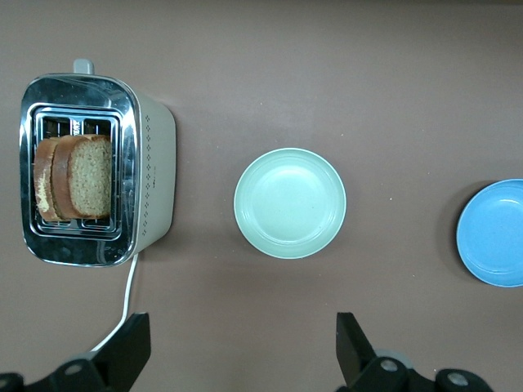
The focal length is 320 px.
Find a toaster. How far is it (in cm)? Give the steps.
Location: (80, 102)
Edge pixels: (98, 75), (98, 265)
Size in the image = 265 - 75 = 190 px
Real size ≈ 24.3 cm
Depth = focal length × real size / size in the image = 320 × 24.3 / 190 = 40.9 cm
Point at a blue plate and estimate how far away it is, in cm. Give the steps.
Location: (489, 236)
Edge pixels: (489, 185), (489, 283)
Size in the image = 283 - 185 = 98 px
Real size ≈ 18.0 cm
Depth = focal length × real size / size in the image = 320 × 18.0 / 98 = 58.8 cm
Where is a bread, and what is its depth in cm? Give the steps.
Location: (80, 173)
Edge pixels: (81, 135), (81, 218)
Size in the image = 218 - 135 = 83 px
Real size ≈ 10.0 cm
Depth = focal length × real size / size in the image = 320 × 10.0 / 83 = 38.6 cm
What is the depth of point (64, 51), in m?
0.563
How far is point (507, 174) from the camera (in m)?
0.576
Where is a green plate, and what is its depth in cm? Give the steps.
Location: (289, 196)
Edge pixels: (234, 203), (346, 203)
Size in the image = 346 - 234 = 112 px
Real size ≈ 19.8 cm
Depth = focal length × real size / size in the image = 320 × 19.8 / 112 = 56.6 cm
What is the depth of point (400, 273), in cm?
59.9
